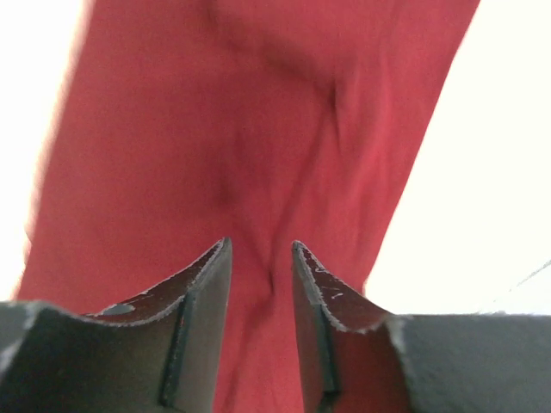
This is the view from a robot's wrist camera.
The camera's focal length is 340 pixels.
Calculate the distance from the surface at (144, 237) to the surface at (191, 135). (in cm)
7
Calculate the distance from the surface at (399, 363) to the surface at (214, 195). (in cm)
19
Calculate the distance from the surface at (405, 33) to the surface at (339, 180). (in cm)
12
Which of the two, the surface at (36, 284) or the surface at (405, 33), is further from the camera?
surface at (405, 33)
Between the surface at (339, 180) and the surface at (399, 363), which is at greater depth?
surface at (339, 180)
